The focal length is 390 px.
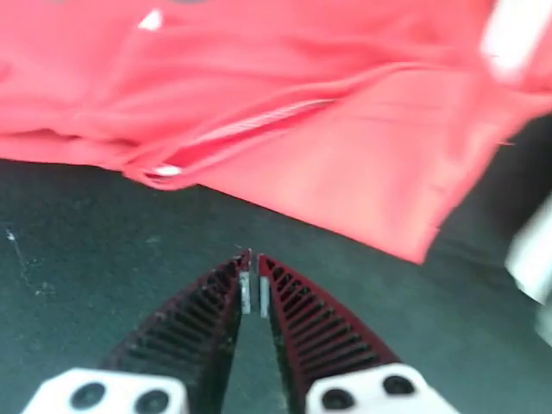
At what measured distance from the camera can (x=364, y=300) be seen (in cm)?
20.2

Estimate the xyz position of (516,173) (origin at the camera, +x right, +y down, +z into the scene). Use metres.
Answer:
(0.106, -0.012, 0.171)

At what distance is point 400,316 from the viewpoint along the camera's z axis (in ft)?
0.677

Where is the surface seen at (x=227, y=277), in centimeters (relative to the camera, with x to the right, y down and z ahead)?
(-1.3, 2.3, 11.6)

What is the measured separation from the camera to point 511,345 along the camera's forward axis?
0.213m

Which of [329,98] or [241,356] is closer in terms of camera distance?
[329,98]

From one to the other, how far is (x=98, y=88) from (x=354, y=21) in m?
0.104

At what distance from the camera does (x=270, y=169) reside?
6.72 inches

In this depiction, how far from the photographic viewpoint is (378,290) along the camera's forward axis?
0.199 metres

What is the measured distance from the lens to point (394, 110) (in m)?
0.161

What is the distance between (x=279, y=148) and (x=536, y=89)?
0.103m

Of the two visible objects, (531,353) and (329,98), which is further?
(531,353)

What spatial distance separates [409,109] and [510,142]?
46mm

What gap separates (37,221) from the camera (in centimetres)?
19.4

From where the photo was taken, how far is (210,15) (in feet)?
0.489

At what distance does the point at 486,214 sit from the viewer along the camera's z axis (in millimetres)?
180

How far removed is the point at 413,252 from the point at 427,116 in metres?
0.063

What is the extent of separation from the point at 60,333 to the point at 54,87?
0.142m

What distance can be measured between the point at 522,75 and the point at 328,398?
144mm

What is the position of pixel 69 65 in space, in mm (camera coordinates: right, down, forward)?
(-82, -55, 160)
